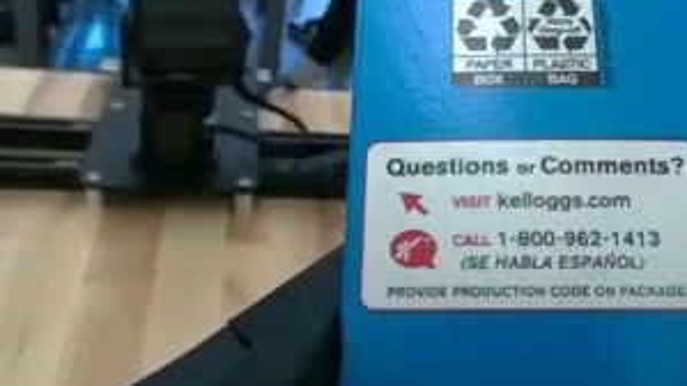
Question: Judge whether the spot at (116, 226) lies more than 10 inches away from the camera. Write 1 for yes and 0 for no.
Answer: 1

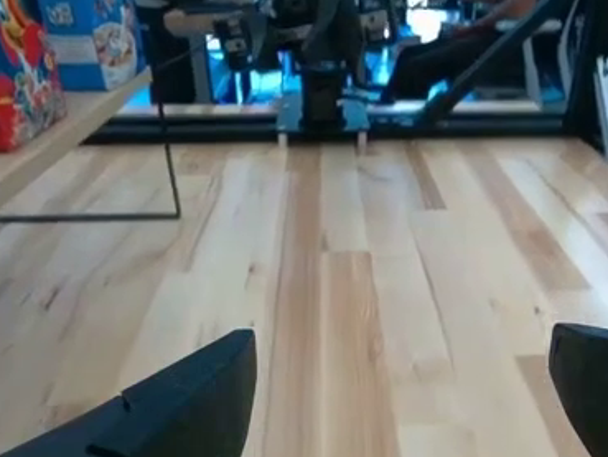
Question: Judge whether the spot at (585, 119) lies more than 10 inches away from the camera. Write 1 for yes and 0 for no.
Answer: 1

